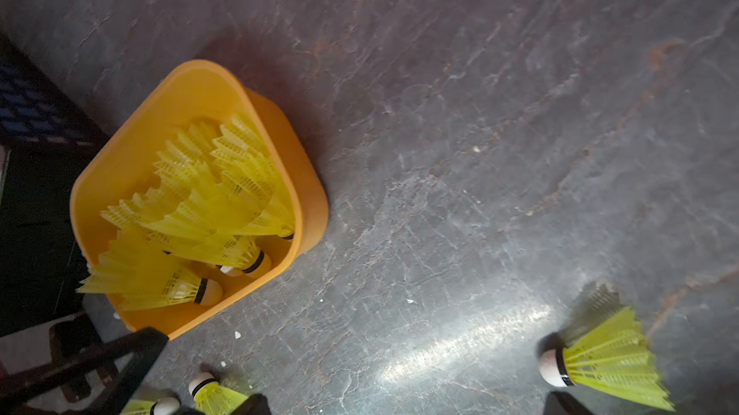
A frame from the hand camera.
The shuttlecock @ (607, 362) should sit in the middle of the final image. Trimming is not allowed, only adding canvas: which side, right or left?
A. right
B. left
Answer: A
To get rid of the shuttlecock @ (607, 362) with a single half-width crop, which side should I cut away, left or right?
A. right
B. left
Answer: A
